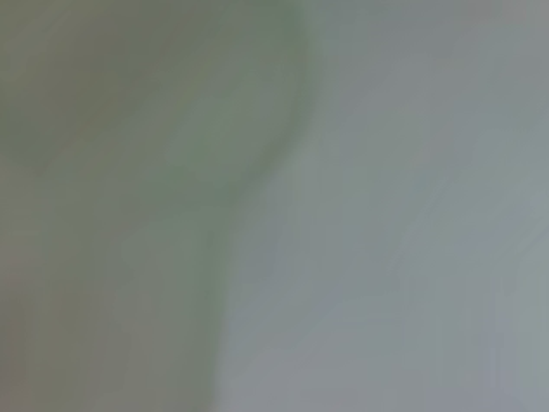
Input: How far does the camera sit from the point at (541,38) in mm? Digits only.
Output: 259
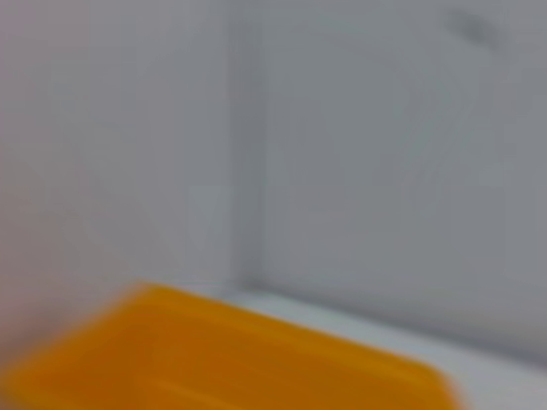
Input: How far does the camera sit from the point at (403,398) in mm? Digits only.
Output: 458
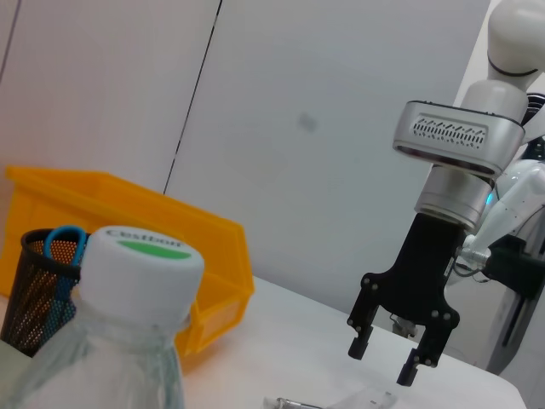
Input: How far does the camera sit from the point at (277,37) in mm? Digits only.
Output: 835
